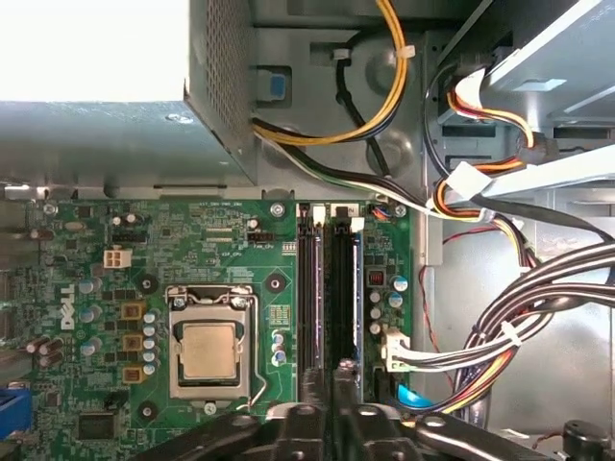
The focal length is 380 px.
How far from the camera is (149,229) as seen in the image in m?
0.224

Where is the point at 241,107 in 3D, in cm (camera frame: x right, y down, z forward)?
(-2.9, -5.8, 17.1)

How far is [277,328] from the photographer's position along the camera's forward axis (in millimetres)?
225

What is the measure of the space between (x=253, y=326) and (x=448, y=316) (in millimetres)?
124

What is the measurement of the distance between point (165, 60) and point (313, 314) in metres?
0.165

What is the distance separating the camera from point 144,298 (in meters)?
0.223

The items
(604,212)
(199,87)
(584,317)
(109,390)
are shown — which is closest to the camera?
(199,87)

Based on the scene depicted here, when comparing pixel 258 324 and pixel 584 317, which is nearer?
pixel 258 324

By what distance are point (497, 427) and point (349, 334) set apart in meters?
0.130

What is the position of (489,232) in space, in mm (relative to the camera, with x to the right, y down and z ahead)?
(118, -2, 245)

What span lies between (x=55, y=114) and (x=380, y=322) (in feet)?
0.600

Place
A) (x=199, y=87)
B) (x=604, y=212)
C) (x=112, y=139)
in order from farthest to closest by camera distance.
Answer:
(x=604, y=212) → (x=112, y=139) → (x=199, y=87)

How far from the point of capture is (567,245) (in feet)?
0.808

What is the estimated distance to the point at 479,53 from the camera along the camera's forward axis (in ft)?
0.584

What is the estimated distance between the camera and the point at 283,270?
0.226 meters

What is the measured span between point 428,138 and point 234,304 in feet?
0.452

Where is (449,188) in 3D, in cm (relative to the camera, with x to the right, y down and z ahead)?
(7.6, -2.5, 20.1)

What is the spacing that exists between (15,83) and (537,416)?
31.5 cm

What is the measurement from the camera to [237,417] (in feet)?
0.324

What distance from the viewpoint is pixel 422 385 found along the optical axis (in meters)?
0.239

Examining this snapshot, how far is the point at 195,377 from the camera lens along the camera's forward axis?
0.719 feet

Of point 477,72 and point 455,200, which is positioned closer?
point 477,72

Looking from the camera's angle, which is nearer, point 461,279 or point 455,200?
point 455,200
